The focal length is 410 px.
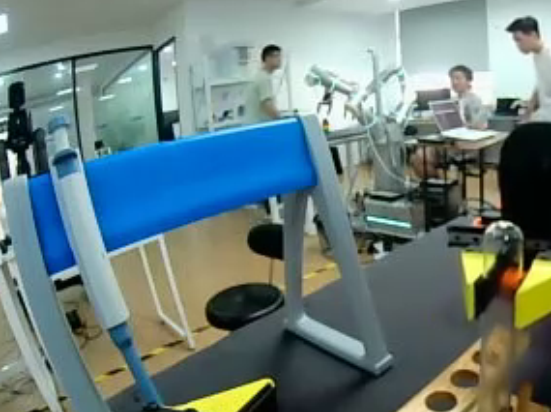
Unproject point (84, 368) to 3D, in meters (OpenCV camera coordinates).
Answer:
(-0.149, 0.108, 0.261)

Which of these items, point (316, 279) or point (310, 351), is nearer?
point (310, 351)

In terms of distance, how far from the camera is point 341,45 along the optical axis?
5.613 metres

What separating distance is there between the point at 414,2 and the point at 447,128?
3644mm

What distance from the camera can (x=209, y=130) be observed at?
4651 millimetres

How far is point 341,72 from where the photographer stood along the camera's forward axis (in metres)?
5.660

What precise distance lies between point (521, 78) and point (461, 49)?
1037 mm

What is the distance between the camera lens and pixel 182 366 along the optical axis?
19.31 inches

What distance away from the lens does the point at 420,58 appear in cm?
581.5

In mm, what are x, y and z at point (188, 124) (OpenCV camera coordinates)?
(-1127, -987, 4995)

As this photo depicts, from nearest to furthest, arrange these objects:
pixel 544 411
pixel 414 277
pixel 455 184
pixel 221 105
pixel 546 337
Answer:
pixel 544 411 < pixel 546 337 < pixel 414 277 < pixel 455 184 < pixel 221 105

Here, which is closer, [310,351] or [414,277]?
[310,351]

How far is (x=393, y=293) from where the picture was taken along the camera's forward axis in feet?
1.873

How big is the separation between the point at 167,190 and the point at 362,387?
27.0 cm

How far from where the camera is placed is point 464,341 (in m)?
0.419

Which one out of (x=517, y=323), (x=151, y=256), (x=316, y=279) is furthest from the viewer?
(x=151, y=256)

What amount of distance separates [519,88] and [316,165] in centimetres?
554.1

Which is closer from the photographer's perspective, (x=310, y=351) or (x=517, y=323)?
(x=517, y=323)

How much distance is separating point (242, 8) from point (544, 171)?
5279mm

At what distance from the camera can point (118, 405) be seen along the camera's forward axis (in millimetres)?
430

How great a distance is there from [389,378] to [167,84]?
5861mm

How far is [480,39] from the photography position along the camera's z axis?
16.275 ft

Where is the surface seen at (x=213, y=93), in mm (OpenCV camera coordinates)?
(-795, -1300, 4743)
